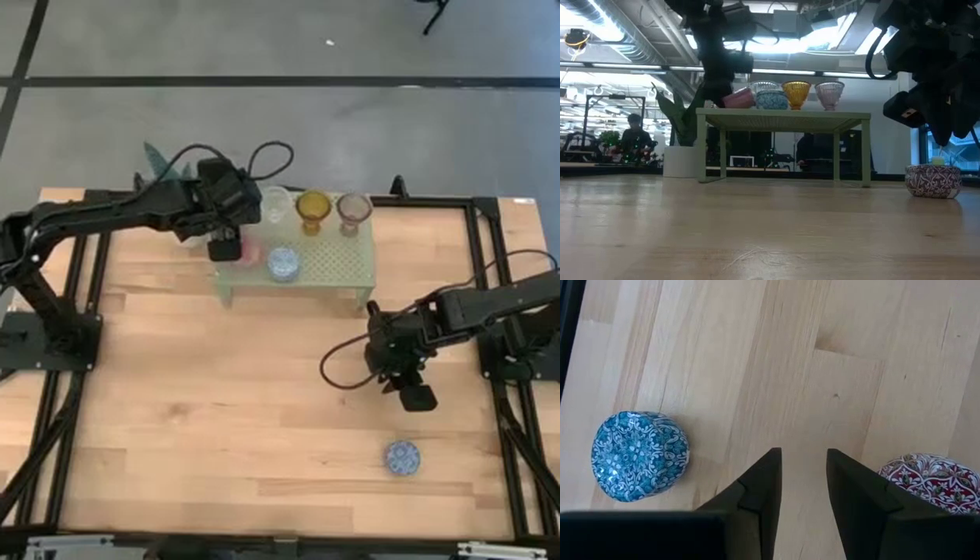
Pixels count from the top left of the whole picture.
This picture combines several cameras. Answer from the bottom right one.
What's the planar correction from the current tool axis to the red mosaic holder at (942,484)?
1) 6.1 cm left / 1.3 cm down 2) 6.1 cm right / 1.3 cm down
2)

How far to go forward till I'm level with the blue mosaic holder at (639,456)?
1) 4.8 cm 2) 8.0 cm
1)

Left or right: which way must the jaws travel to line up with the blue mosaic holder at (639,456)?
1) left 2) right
1)

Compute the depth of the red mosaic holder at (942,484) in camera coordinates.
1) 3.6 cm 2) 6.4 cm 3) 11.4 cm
3)

